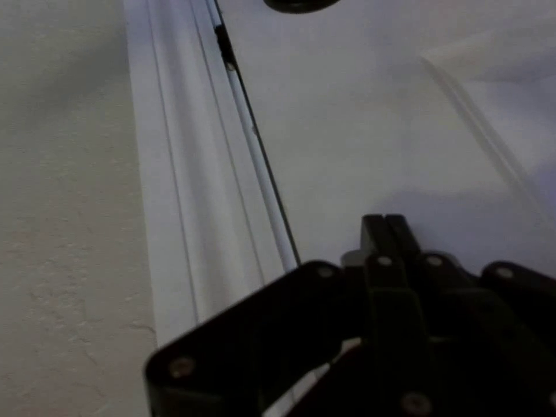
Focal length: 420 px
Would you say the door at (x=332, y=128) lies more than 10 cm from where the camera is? Yes.
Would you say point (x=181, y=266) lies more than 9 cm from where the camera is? Yes.
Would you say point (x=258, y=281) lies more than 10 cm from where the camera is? Yes.
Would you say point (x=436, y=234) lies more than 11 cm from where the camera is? Yes.
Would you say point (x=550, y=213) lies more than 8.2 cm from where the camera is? Yes.
